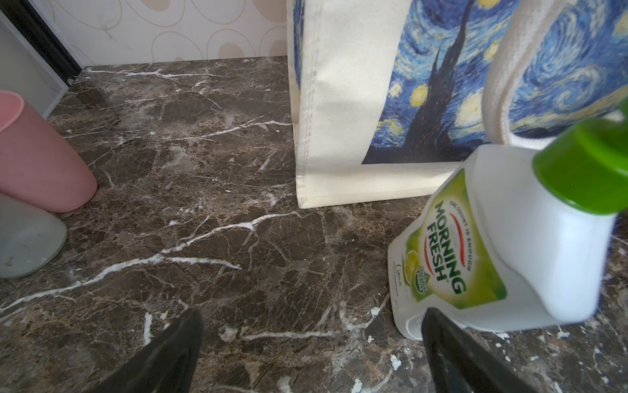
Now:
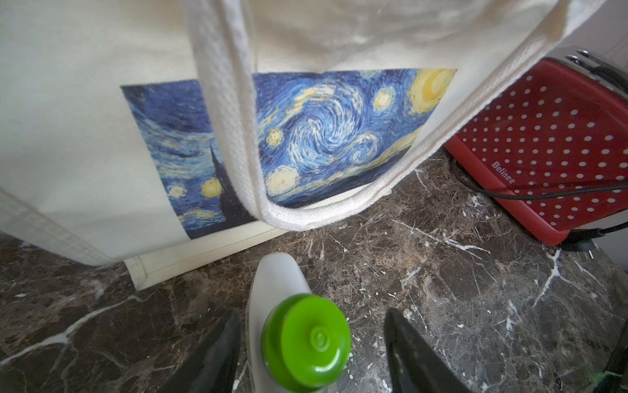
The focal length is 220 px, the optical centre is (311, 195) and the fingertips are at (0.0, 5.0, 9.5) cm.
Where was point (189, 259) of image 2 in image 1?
[338, 195]
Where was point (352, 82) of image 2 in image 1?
out of view
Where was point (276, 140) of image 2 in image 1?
[492, 54]
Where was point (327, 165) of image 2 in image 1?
[526, 100]
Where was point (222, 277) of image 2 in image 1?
[364, 218]
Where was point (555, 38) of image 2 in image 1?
out of view
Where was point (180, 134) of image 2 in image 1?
[428, 25]
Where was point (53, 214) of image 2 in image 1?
[319, 84]
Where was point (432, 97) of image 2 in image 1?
out of view
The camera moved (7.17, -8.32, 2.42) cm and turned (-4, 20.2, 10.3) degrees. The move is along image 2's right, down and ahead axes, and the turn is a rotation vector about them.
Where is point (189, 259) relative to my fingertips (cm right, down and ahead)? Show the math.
In image 1: (338, 195)
Lens distortion: small
Corrected for the turn = (338, 195) rotated by (4, -20.2, -10.3) degrees = (258, 182)
Disparity in y = 182 - 259 = -77 px
Pixels from centre = 182 - 195 = -13 px
Depth = (focal length * move down - pixels from centre * move ahead) / disparity = (220 * (-8.32) - (-13) * 2.42) / (-77) = (-1830.4 - (-31.46)) / (-77) = -1798.94 / (-77) = 23.4 cm
Right of the camera: about -13.0 cm
Down from the camera: about 6.4 cm
From the fingertips = (right, down, depth) - fingertips = (-13.0, 6.4, 23.4) - (0.0, 5.0, 9.5) = (-13.0, 1.4, 13.9) cm
If I closed now, would that point be between the fingertips? no
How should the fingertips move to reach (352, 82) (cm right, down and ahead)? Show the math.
In image 1: out of view, so can't triangulate
Depth by eye: about 15.1 cm
Right of the camera: about 2.8 cm
Down from the camera: about -7.3 cm
From the fingertips = (right, down, depth) - fingertips = (2.8, -7.3, 15.1) - (0.0, 5.0, 9.5) = (2.8, -12.3, 5.6) cm
If I closed now, would that point be between the fingertips? no
